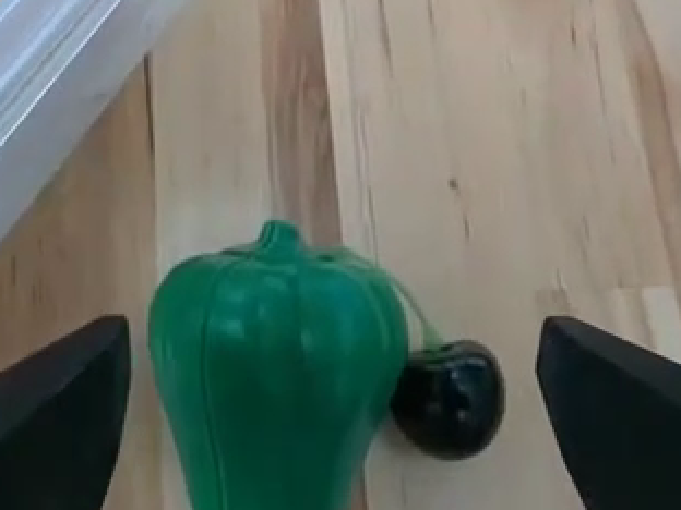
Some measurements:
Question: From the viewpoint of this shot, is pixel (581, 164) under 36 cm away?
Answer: yes

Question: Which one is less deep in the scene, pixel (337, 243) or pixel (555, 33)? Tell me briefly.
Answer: Comparing how far pixel (337, 243) and pixel (555, 33) are from the camera, the nearer is pixel (337, 243).

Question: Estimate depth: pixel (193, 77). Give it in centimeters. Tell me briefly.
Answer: From the viewpoint of this photo, pixel (193, 77) is 17.6 cm away.

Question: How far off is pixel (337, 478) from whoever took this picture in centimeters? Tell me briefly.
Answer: From where the picture was taken, pixel (337, 478) is about 13.0 cm away.

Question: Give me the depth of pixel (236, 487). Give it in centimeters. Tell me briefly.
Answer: Pixel (236, 487) has a depth from the camera of 12.6 cm.

